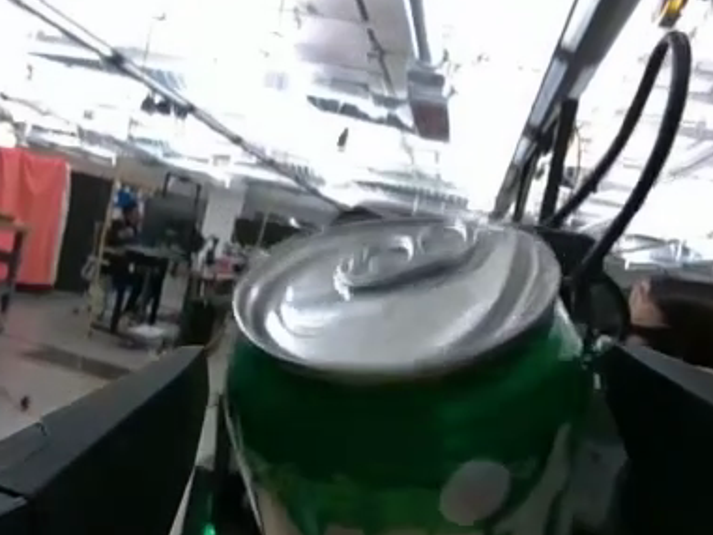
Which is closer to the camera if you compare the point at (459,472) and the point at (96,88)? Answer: point at (459,472)
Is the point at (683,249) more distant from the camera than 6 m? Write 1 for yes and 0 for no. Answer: 0
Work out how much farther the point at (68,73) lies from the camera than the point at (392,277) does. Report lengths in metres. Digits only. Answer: 5.025
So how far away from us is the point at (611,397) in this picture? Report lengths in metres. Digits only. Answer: 0.106
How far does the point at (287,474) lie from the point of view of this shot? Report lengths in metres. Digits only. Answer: 0.099
